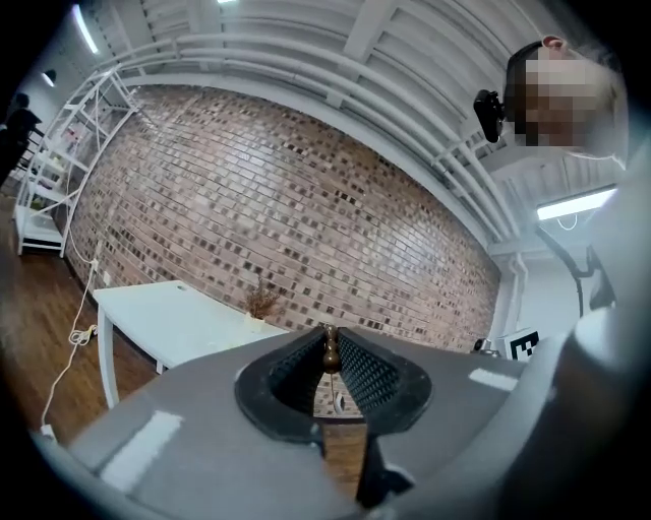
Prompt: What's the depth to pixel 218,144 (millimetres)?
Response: 857 millimetres

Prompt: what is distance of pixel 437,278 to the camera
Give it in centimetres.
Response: 130 centimetres

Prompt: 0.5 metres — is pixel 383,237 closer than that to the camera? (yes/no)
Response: no

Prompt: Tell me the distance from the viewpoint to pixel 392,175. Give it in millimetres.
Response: 1235 millimetres

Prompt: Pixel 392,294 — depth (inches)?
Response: 45 inches

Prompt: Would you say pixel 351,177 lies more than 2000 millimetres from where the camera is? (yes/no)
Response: no

